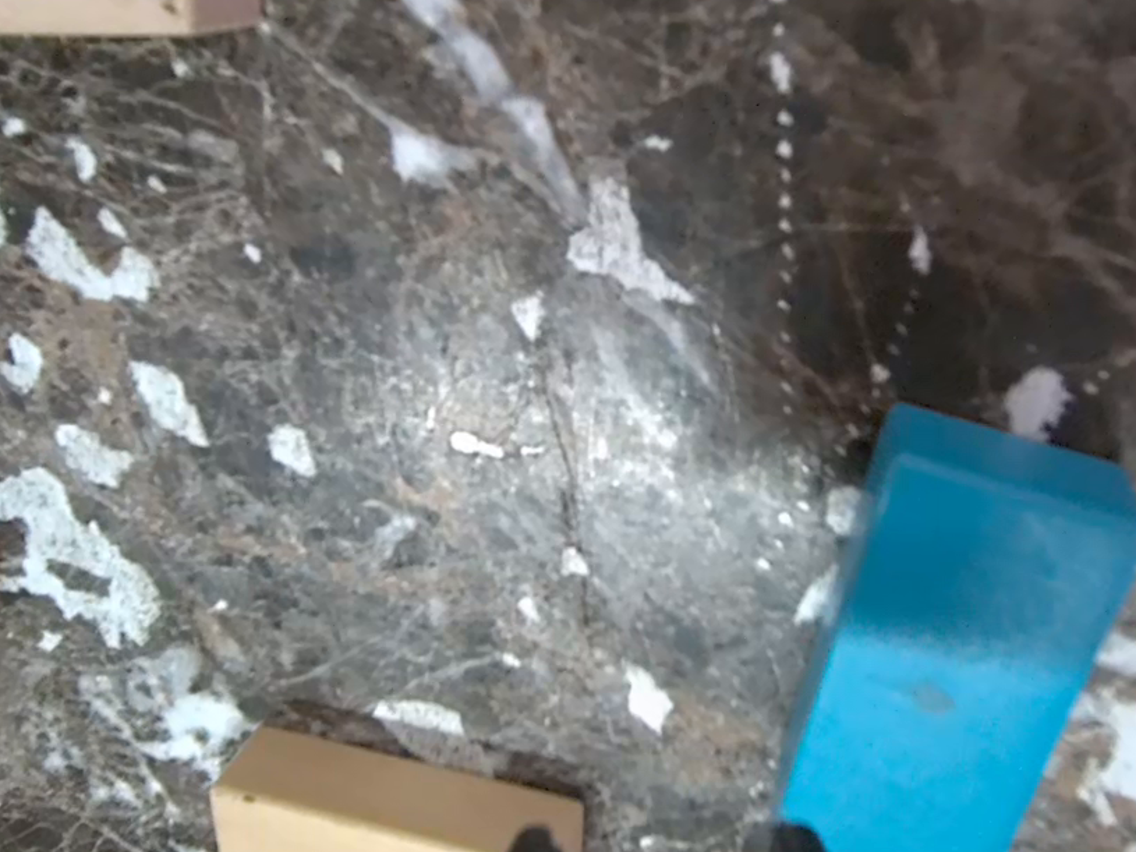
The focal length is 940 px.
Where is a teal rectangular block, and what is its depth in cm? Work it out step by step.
Location: (1005, 530)
Edges: (831, 622), (1077, 698)
Apparent size = √((1077 − 831)² + (698 − 622)²) = 257 px
Real size ≈ 3.0 cm
Depth = focal length × real size / apparent size = 940 × 3.0 / 257 = 11.0 cm
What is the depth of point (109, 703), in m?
0.175
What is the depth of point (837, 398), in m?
0.122
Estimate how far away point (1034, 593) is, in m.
0.109
